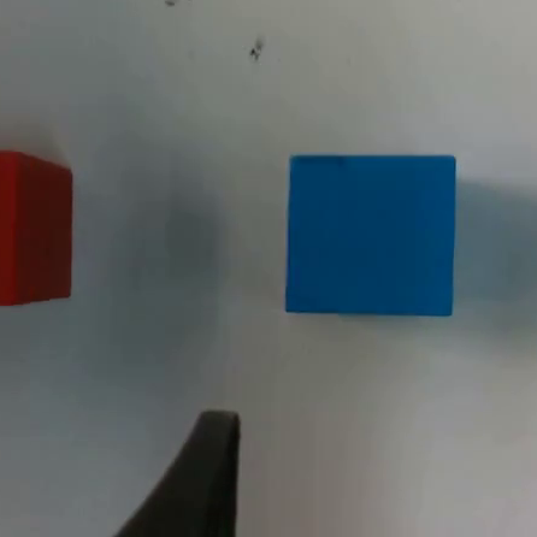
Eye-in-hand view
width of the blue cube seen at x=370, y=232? 1.9 inches
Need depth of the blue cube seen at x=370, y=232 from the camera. 8.7 inches
